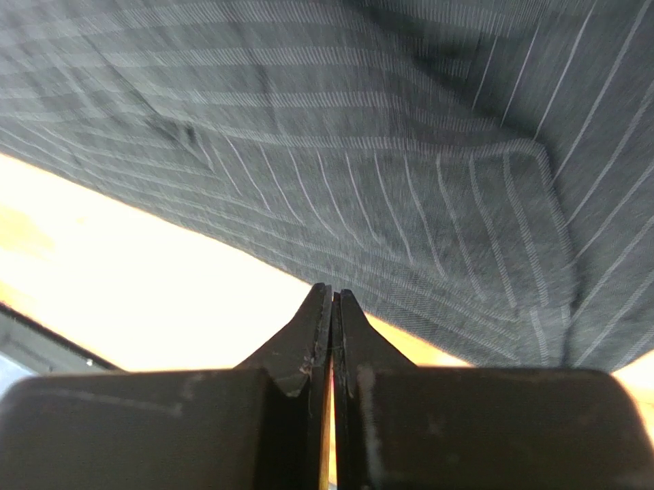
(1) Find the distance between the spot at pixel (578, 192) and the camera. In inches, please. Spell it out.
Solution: Six inches.
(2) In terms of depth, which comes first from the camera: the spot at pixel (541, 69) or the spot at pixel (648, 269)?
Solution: The spot at pixel (541, 69).
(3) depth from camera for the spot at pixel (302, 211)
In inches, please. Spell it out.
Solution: Eight inches.
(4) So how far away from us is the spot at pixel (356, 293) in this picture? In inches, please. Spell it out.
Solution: Nine inches.
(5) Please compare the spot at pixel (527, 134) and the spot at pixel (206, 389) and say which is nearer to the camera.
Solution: The spot at pixel (206, 389).
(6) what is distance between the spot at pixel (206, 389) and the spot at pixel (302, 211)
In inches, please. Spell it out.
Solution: Seven inches.
